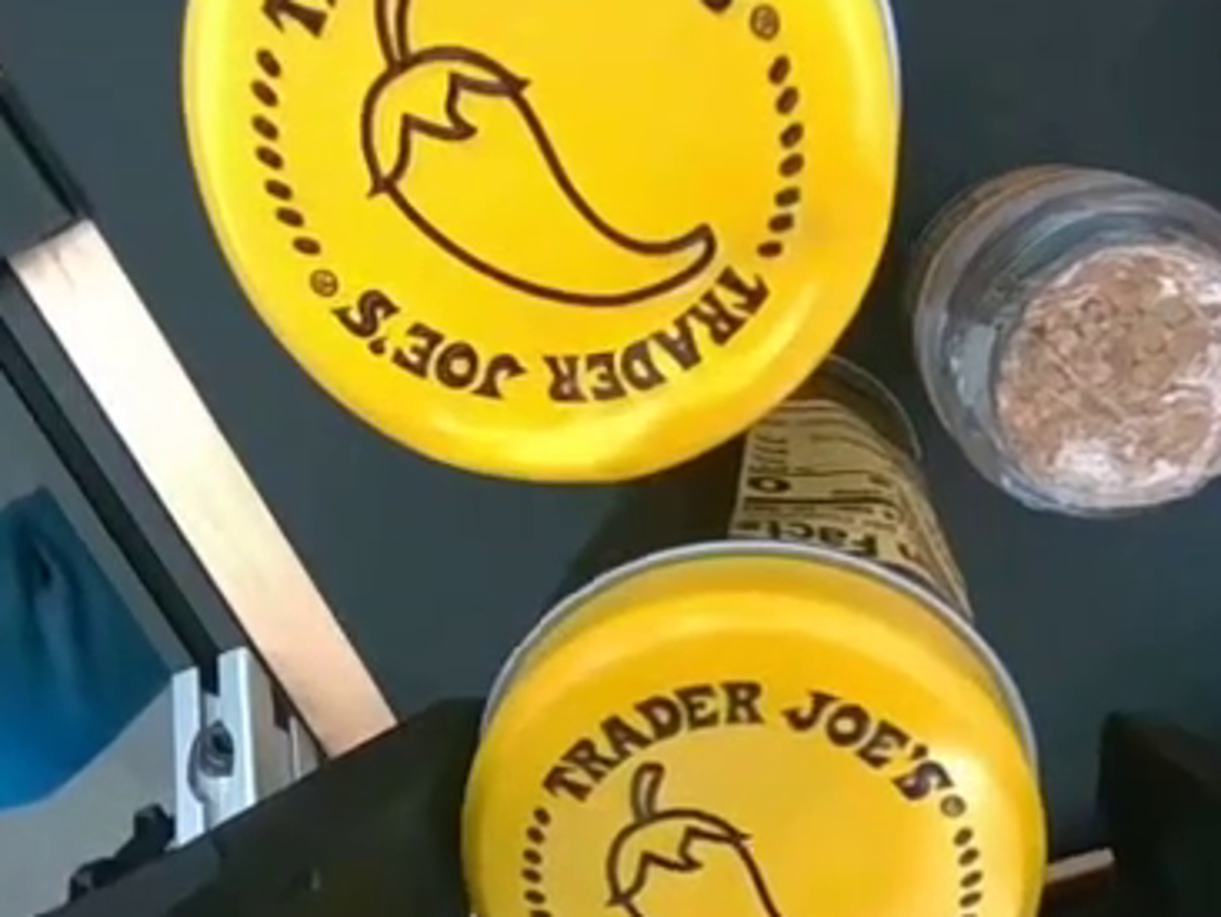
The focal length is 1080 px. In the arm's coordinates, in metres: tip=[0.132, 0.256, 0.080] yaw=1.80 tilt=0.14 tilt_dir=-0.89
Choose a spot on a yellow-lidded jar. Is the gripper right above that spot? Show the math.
Yellow-lidded jar: pixel (752, 828)
Where the gripper would land: (808, 742)
Offset right in the image ≈ -0.004 m
Offset up in the image ≈ 0.007 m (measured in the arm's xy plane; from this camera angle, the point appears below the landing spot)
Image right, in the arm's axes = (cos(yaw), sin(yaw)) = (cos(1.80), sin(1.80)) = (-0.227, 0.974)
Image up, in the arm's axes = (-sin(yaw), cos(yaw)) = (-0.974, -0.227)
Move = offset right × image right + offset up × image up = -0.004 × (-0.227, 0.974) + 0.007 × (-0.974, -0.227) = (-0.006, -0.005) m
Target = tip + move = (0.132, 0.256) + (-0.006, -0.005) = (0.126, 0.251) m
Distance to move = √((-0.006)² + (-0.005)²) = 0.008 m
Lined up (within 0.02 m)? 0.008 < 0.02, so yes
